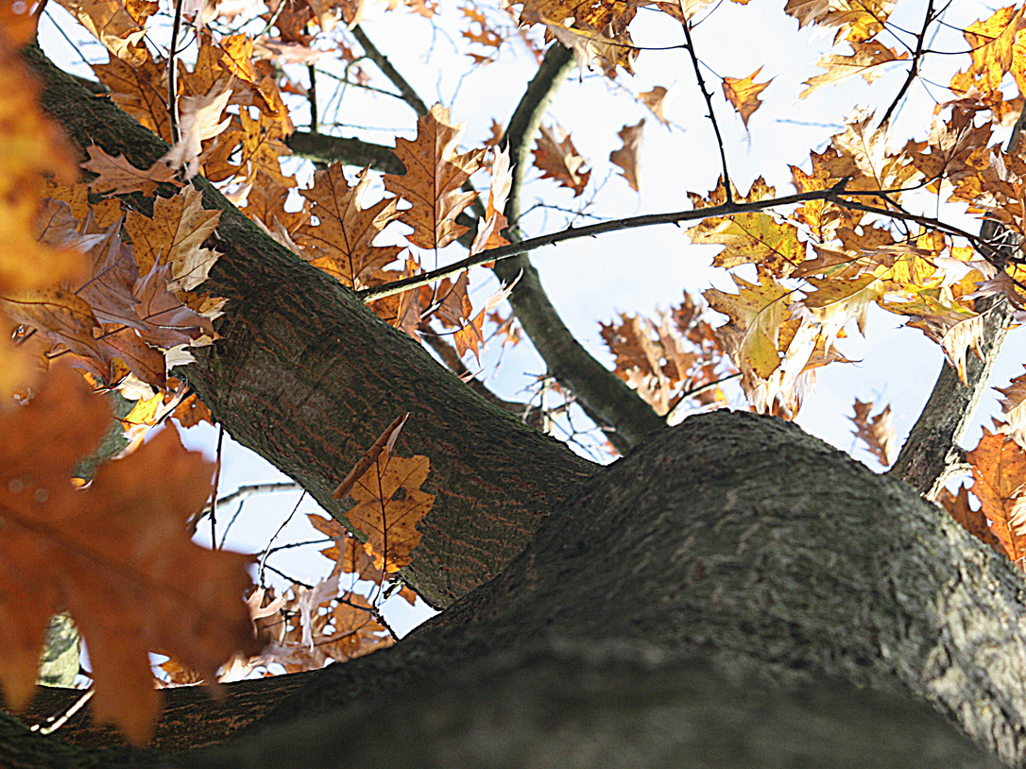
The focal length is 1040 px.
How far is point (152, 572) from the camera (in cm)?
43.8
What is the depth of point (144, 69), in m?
1.163
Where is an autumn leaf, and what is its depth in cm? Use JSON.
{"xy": [433, 179], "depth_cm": 116.2}
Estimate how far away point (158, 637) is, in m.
0.438
